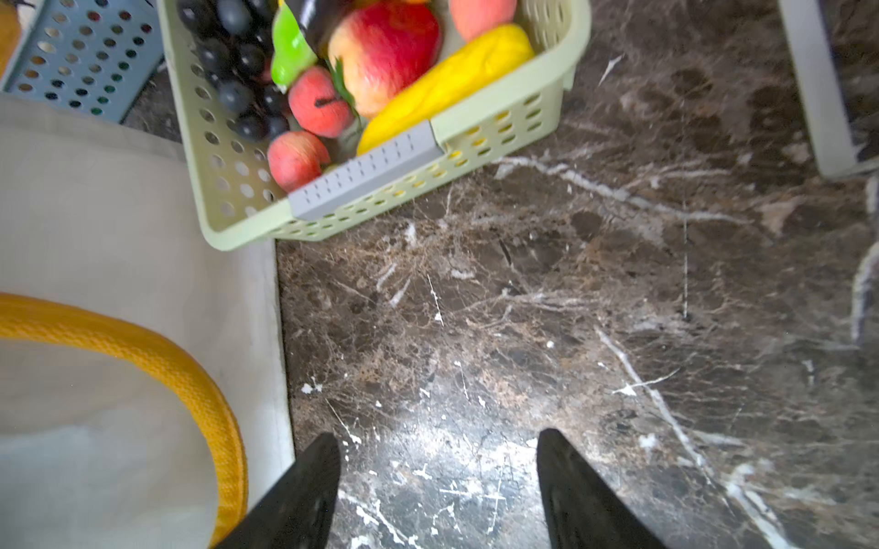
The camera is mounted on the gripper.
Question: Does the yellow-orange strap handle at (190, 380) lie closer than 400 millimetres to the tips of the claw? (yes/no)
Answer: yes

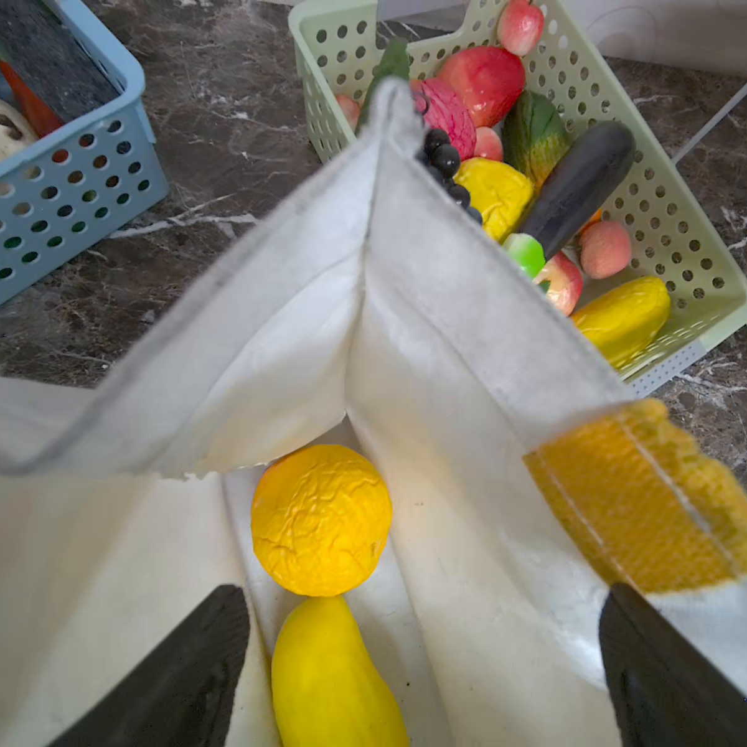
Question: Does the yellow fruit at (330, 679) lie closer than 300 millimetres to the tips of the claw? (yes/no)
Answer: yes

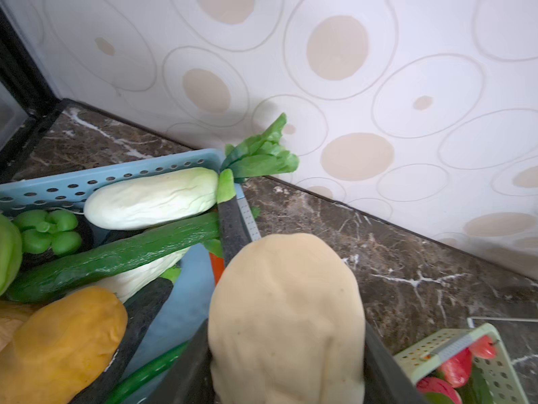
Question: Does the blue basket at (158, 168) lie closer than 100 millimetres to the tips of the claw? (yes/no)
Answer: no

